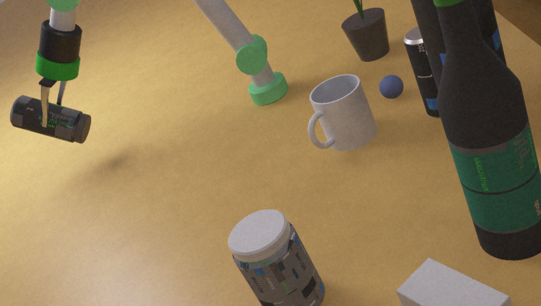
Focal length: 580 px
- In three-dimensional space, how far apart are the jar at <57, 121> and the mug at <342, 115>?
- 62.3 cm.
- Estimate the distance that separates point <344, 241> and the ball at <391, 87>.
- 31.7 cm.
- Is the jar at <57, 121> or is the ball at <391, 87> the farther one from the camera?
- The jar.
